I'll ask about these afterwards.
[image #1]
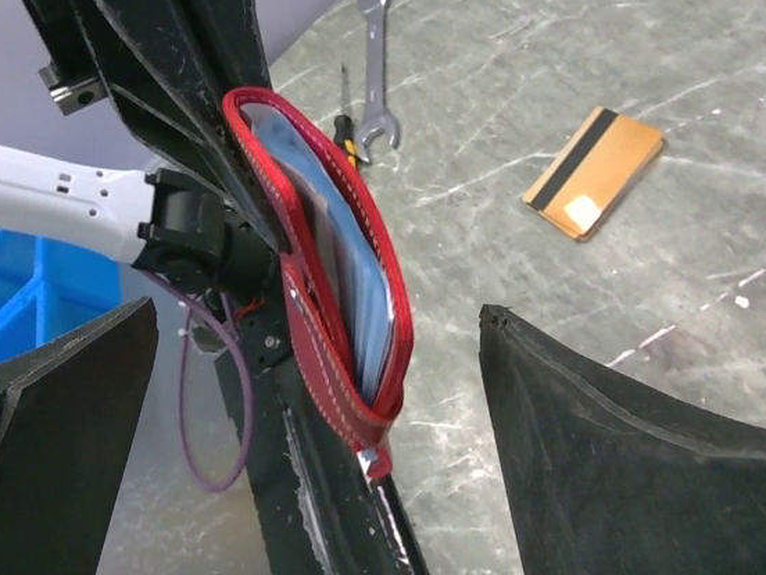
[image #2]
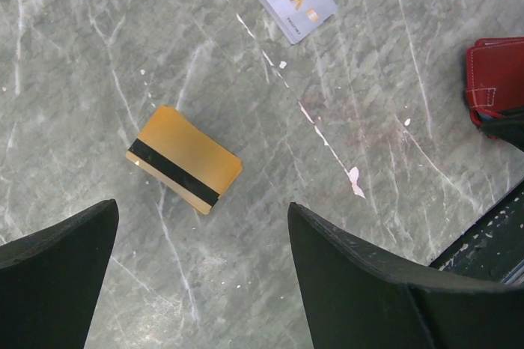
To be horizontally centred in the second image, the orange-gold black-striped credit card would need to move right.
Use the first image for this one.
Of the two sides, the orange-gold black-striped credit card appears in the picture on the right.
